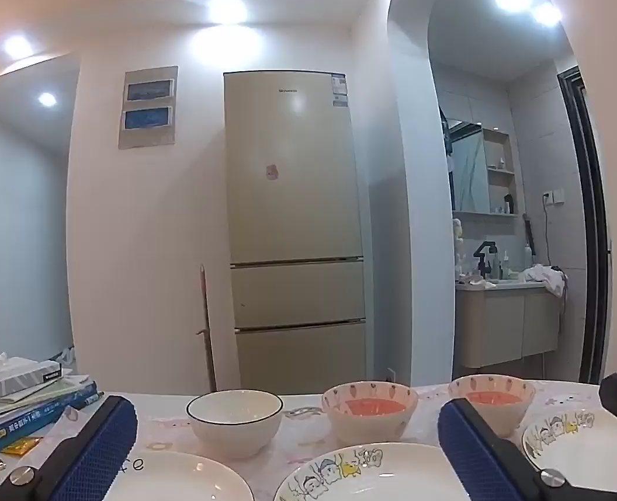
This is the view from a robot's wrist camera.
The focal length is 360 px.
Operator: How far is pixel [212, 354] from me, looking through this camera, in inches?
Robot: Approximately 59 inches
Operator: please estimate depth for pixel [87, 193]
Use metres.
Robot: Approximately 1.66 metres
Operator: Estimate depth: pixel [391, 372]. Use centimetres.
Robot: Approximately 171 centimetres
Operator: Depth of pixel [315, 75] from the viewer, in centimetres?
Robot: Approximately 141 centimetres
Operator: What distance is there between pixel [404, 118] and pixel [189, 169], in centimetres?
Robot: Approximately 110 centimetres
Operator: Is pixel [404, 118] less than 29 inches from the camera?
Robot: No
